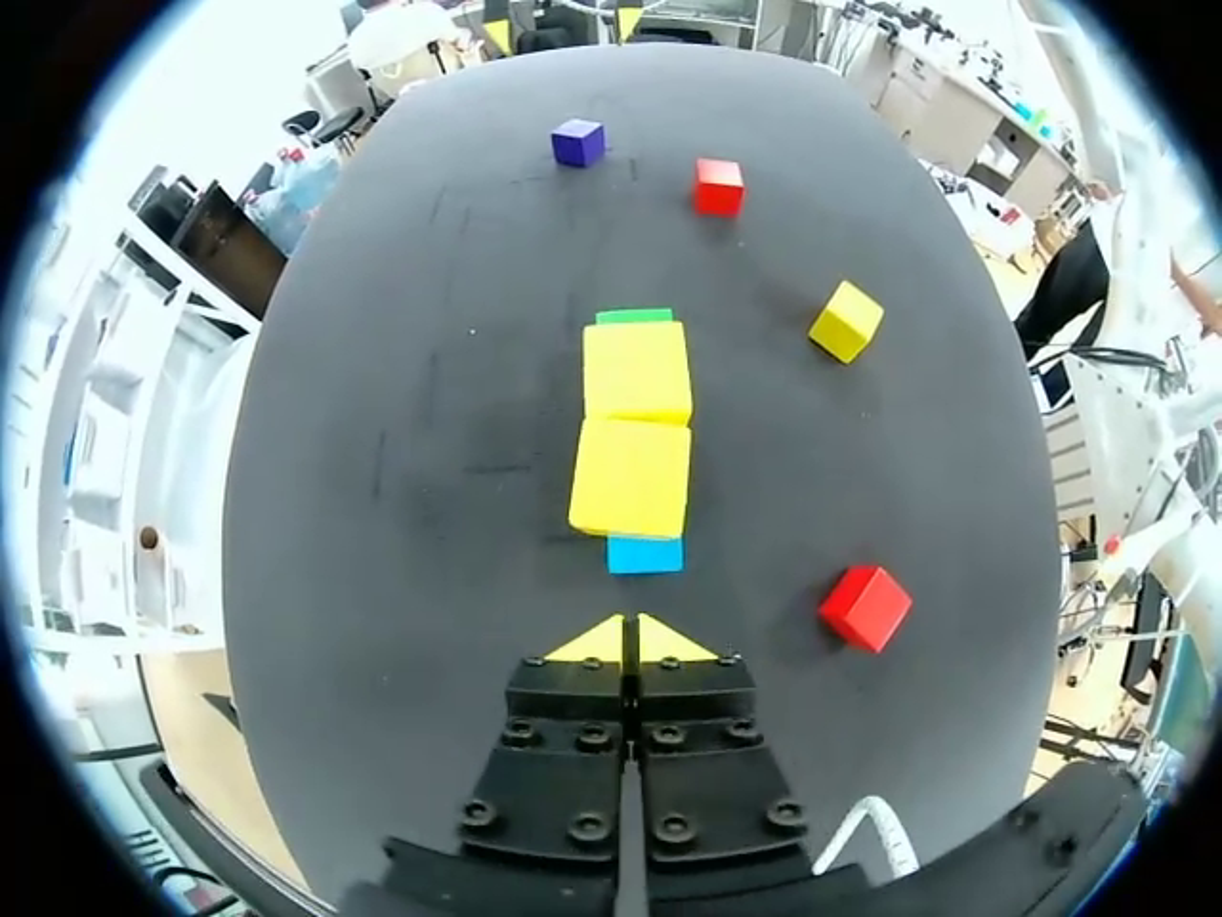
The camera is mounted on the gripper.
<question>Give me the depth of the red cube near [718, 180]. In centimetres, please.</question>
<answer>Maybe 21.1 cm.</answer>
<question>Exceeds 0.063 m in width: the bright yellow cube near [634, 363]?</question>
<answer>No.</answer>
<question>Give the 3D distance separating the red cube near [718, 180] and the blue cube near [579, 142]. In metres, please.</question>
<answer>Approximately 0.113 m.</answer>
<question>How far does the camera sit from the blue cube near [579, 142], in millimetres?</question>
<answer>Approximately 229 mm.</answer>
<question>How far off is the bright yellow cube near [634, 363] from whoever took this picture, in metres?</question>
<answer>Estimated at 0.117 m.</answer>
